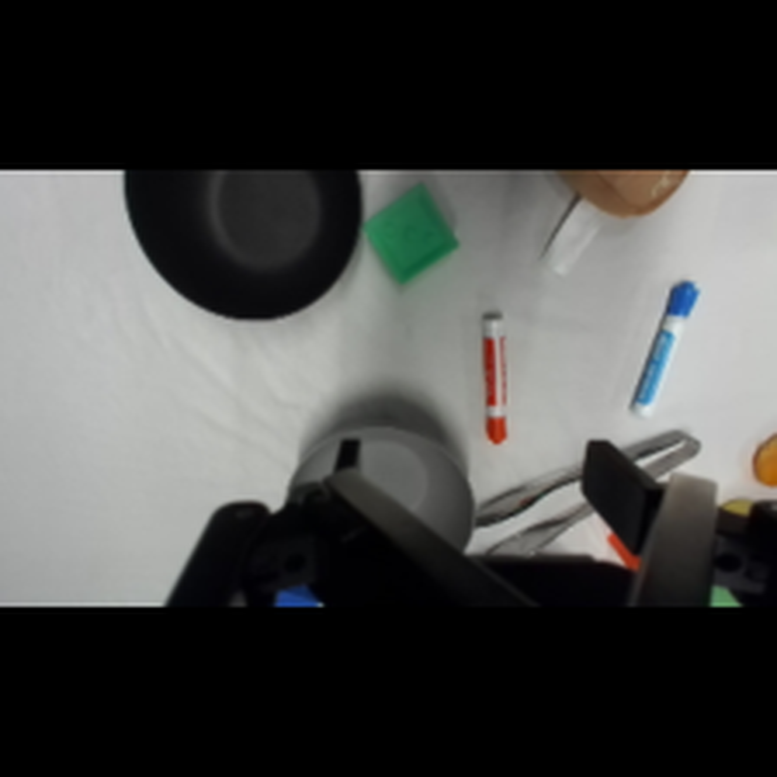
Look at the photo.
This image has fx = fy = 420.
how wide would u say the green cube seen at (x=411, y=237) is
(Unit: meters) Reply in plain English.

Something like 0.055 metres.

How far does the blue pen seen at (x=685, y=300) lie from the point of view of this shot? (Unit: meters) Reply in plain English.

0.375 metres.

